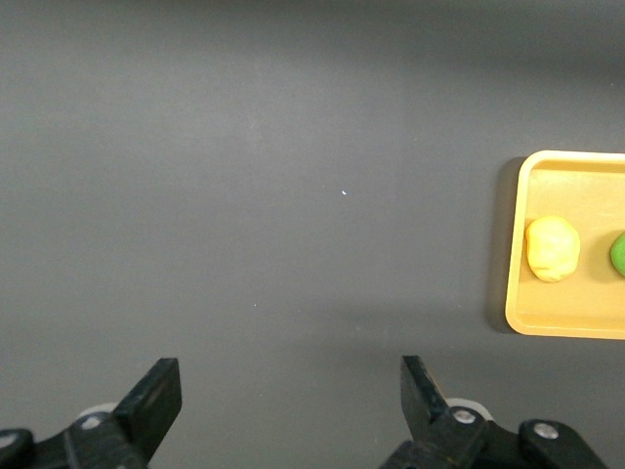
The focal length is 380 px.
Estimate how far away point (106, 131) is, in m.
0.554
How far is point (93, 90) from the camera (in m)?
0.548
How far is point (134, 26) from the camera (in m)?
0.539
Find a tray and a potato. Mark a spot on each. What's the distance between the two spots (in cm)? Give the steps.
Tray: at (571, 320), depth ≈ 55.8 cm
Potato: at (552, 249), depth ≈ 51.0 cm
Gap across the image ≈ 12.3 cm
Depth gap = 55.8 − 51.0 = 4.8 cm
Straight-line distance = √(gap across the image² + depth gap²) = √(12.3² + 4.8²) = 13.2 cm
